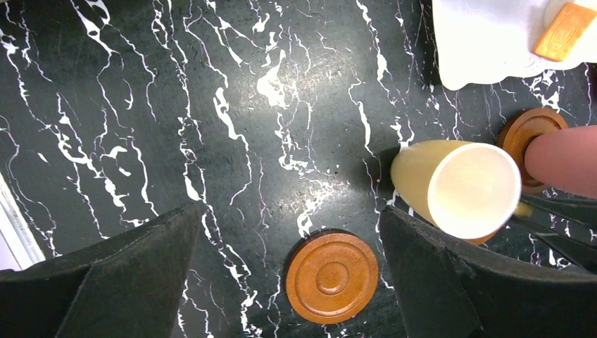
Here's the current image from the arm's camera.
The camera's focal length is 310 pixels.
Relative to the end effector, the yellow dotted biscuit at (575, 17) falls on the right.
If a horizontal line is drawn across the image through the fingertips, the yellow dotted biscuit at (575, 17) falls above it.
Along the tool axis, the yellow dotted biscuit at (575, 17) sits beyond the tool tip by 27 centimeters.
